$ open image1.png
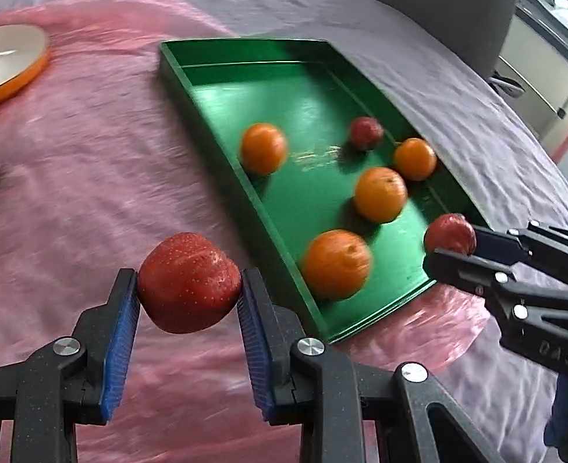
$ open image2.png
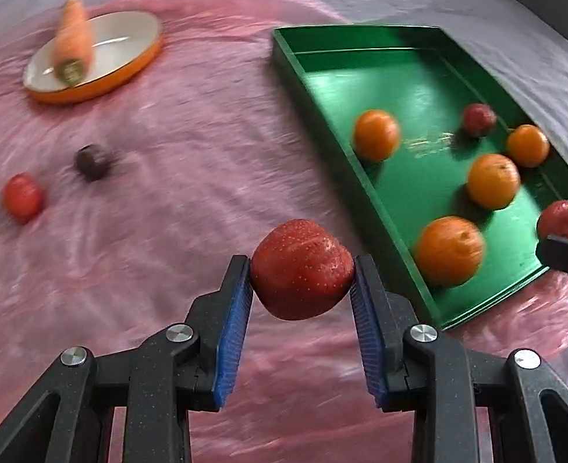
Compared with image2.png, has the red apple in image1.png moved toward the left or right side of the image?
left
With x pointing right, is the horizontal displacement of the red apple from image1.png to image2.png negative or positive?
positive
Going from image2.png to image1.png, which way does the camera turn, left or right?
right
